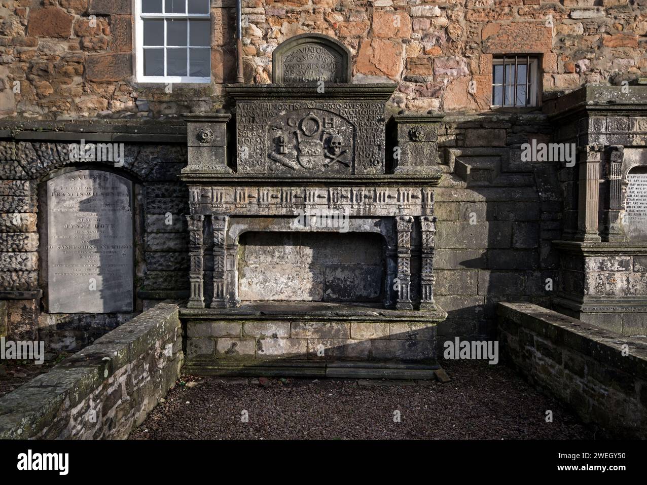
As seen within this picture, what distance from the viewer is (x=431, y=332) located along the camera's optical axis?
5156 millimetres

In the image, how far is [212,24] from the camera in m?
6.30

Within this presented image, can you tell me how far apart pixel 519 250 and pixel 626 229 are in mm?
1376

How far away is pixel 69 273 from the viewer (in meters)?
6.05

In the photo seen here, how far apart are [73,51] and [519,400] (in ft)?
26.3

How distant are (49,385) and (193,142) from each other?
341cm

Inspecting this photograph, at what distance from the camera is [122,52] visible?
20.5 feet

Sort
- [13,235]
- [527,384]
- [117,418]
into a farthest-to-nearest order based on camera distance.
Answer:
[13,235], [527,384], [117,418]

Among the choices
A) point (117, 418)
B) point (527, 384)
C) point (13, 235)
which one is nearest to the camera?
point (117, 418)

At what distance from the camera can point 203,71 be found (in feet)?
21.7

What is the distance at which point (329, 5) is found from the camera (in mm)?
6196

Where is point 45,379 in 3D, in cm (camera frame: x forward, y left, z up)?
(281, 197, -97)

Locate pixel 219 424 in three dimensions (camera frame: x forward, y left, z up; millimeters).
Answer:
(3888, 1013, -1777)

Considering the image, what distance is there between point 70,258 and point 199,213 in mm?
2448

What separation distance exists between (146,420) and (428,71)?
605 centimetres

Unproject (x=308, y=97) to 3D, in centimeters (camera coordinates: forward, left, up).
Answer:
(523, 20, 190)

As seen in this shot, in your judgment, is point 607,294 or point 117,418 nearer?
point 117,418

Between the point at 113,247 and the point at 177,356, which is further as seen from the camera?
the point at 113,247

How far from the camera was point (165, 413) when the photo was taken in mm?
4066

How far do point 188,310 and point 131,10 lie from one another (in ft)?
15.8

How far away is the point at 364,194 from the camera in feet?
17.1

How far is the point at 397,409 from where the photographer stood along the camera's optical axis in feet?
14.1

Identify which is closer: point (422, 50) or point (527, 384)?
point (527, 384)
